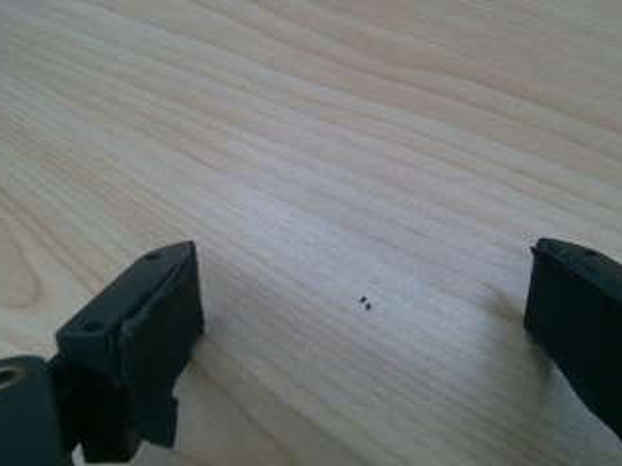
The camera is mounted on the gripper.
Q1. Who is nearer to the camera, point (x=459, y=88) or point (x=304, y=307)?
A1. Point (x=304, y=307), it seems.

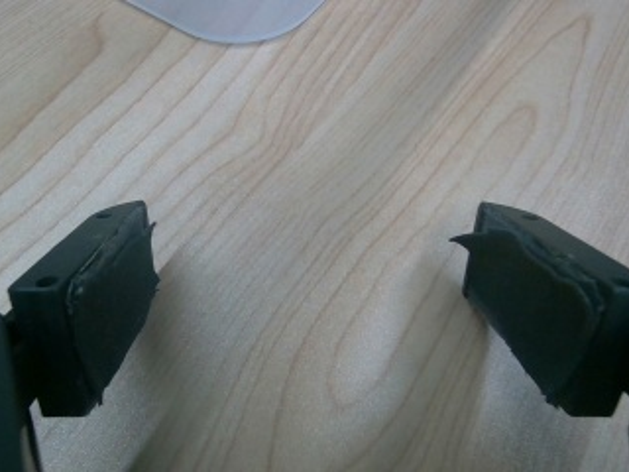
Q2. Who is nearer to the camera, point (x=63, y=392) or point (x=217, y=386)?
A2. Point (x=63, y=392), it seems.

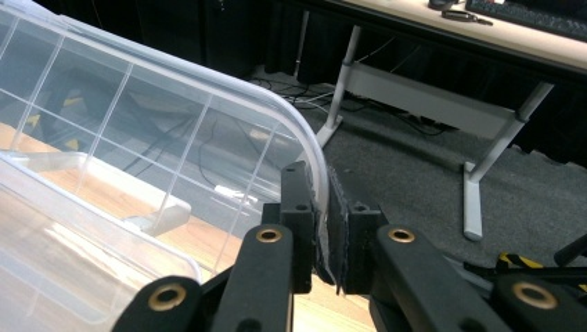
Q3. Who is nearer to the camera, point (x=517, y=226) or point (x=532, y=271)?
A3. Point (x=532, y=271), it seems.

